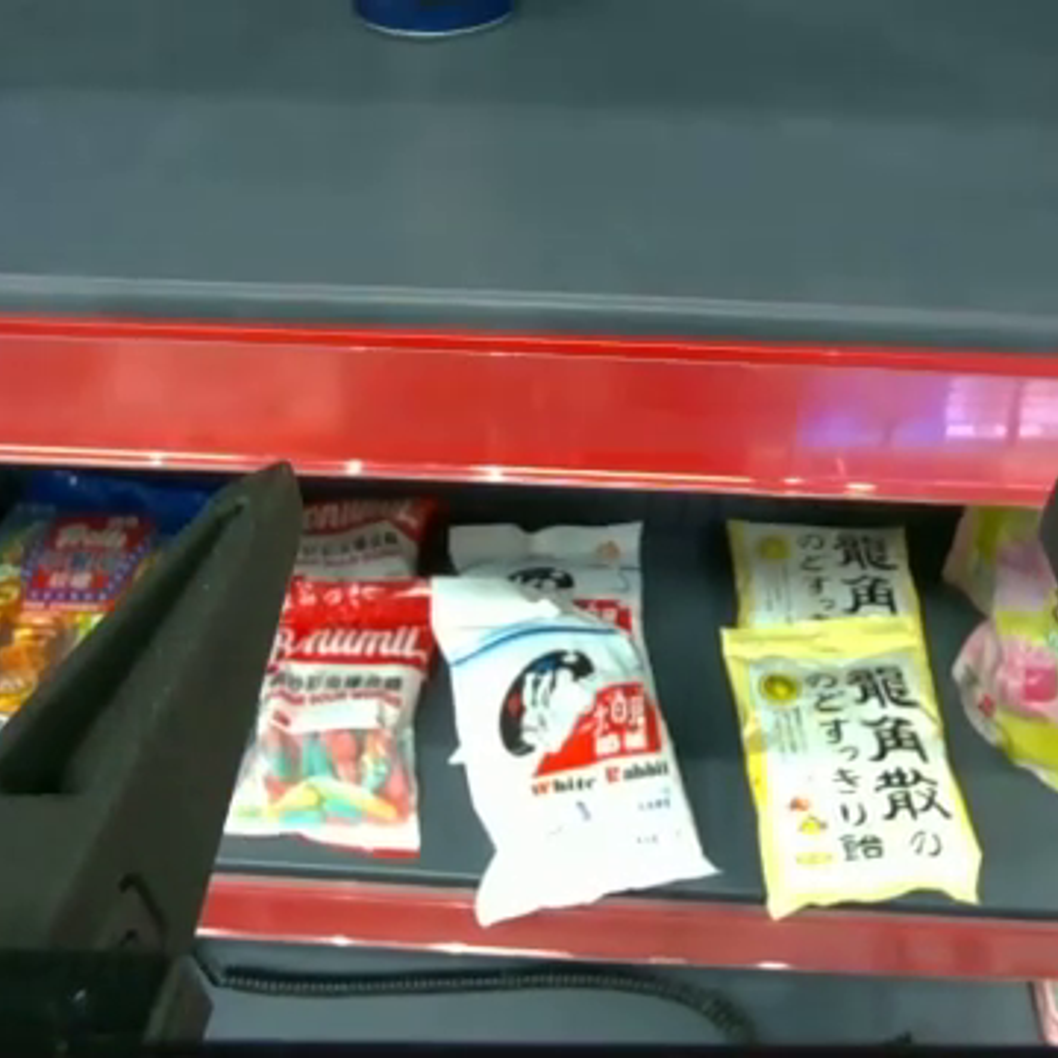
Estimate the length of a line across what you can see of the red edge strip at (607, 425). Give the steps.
True size ≈ 3.8 cm
Edges: (605, 486), (611, 342)
Size in pixels = sqrt((611 - 605)^2 + (486 - 342)^2) = 144 px
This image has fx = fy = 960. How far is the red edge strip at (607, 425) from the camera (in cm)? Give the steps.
Distance = focal length * true size / size in pixels = 960 * 3.8 / 144 = 25.3 cm
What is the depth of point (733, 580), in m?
0.64
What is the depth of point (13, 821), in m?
0.07
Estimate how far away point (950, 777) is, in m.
0.55
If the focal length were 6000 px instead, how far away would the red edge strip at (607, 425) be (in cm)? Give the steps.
Distance = focal length * true size / size in pixels = 6000 * 3.8 / 144 = 158.3 cm
